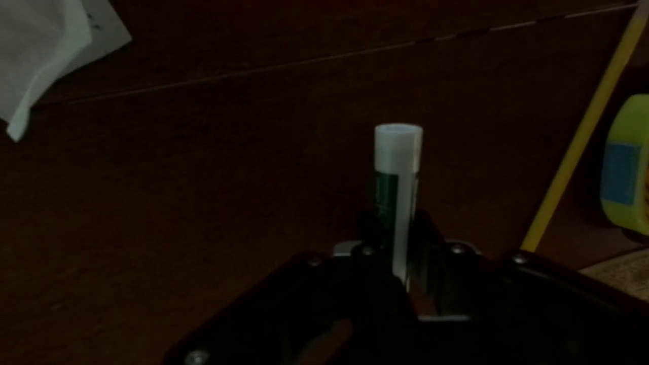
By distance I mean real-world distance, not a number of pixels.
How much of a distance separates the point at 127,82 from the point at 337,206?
0.10m

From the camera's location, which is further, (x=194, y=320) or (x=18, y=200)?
(x=194, y=320)

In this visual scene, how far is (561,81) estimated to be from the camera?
0.19 meters

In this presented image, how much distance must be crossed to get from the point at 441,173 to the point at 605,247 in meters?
0.14

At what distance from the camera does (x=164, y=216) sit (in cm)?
15.1

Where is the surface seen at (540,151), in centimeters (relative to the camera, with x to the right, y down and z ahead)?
(11.5, -1.8, 20.1)

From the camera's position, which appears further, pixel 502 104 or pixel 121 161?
pixel 502 104

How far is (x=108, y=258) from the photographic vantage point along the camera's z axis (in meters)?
0.15

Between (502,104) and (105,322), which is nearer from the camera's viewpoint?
(105,322)

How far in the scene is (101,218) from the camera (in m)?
0.14

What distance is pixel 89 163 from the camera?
13.9 cm

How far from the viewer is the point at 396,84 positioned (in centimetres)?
16.6

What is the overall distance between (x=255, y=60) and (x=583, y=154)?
18.6 cm

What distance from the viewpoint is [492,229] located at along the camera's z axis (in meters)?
0.20

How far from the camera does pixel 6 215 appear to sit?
0.443 ft

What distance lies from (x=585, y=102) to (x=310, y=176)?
156 millimetres

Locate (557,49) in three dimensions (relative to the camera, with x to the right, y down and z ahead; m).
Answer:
(0.116, -0.068, 0.187)
